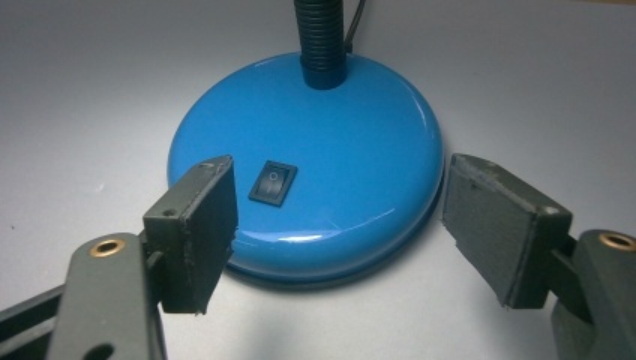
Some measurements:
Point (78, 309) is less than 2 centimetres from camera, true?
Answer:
No
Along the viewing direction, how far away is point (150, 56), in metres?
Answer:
Point (150, 56) sits about 0.252 metres away.
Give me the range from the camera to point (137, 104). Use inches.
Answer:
Somewhere near 8.7 inches.
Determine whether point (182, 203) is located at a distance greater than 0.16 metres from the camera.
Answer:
No
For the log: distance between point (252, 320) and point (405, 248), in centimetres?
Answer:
That's roughly 7.4 centimetres.
